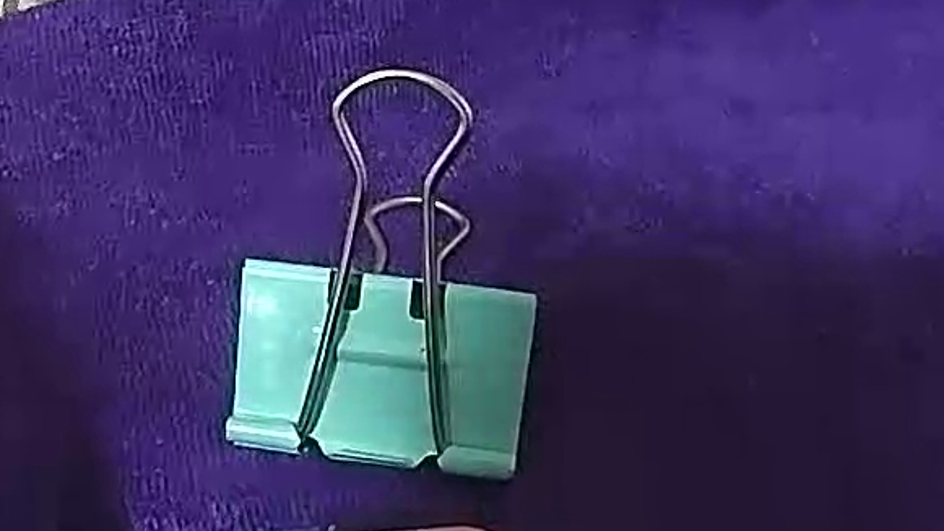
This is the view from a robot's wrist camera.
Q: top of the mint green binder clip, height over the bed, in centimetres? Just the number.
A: 2.6
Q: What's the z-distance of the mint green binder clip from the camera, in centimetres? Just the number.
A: 13.7
